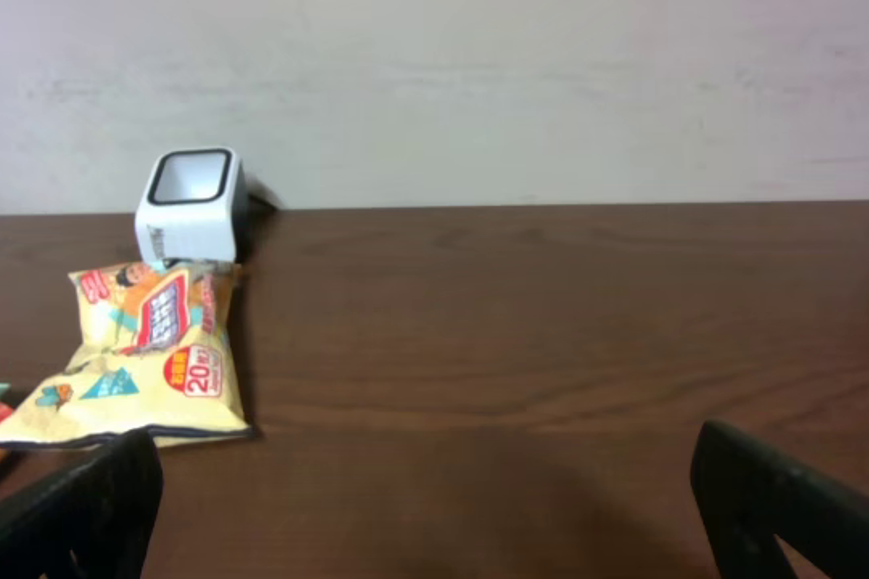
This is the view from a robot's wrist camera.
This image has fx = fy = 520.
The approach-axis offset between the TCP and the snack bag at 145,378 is 7.0 in.
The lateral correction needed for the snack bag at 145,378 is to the left.
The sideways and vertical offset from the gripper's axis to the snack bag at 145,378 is 6.2 in left and 4.0 in down.
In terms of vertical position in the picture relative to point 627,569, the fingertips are further up.
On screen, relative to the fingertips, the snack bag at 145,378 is higher.
